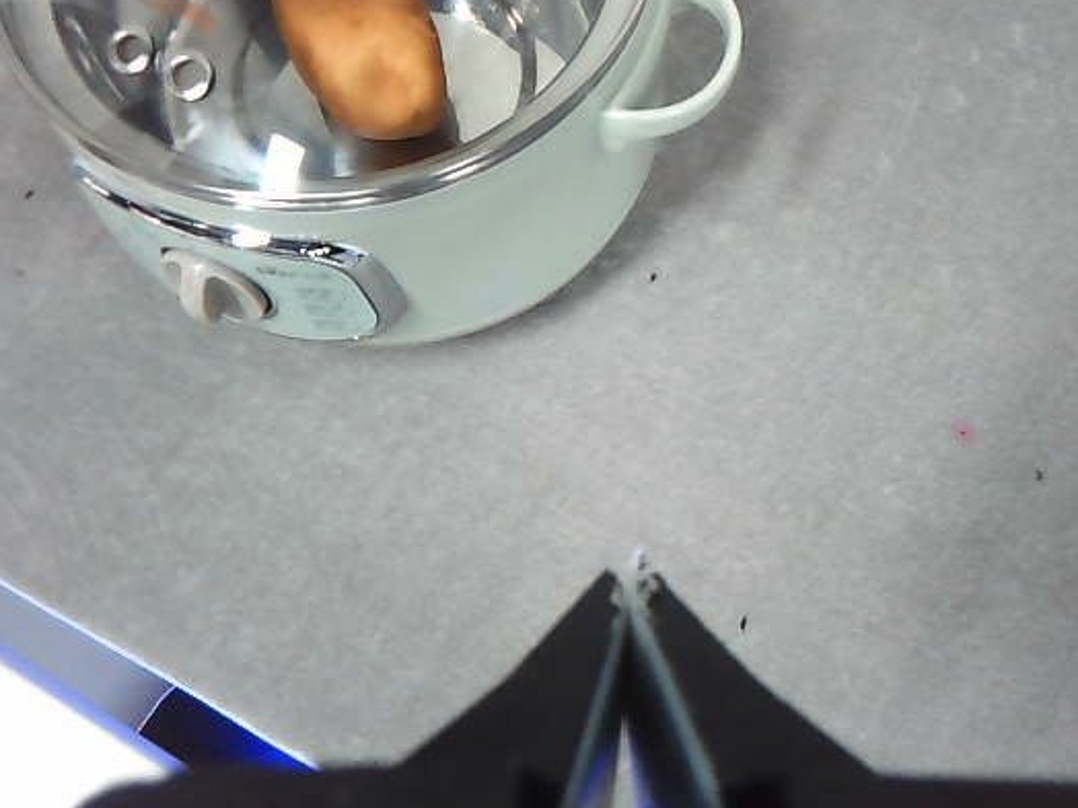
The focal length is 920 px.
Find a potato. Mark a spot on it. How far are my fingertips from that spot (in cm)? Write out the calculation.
Where the fingertips would meet: at (636, 591), depth ~ 13.4 cm
Potato: at (354, 19), depth ~ 34.6 cm
Ahead = object depth - fingertip depth = 34.6 - 13.4 = 21.2 cm
Right of the fingertips ~ -10.5 cm
Down from the fingertips ~ -17.2 cm
Distance = sqrt(ahead**2 + right**2 + down**2) = sqrt(21.2**2 + (-10.5)**2 + (-17.2)**2) = 29.2 cm
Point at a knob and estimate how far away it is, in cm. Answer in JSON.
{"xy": [212, 290], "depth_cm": 33.4}
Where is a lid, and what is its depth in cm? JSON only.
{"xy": [138, 29], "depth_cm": 36.7}
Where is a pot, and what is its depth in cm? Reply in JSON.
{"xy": [284, 225], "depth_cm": 30.7}
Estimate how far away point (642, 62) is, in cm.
33.5
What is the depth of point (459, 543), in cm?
40.4
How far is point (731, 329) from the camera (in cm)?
43.7
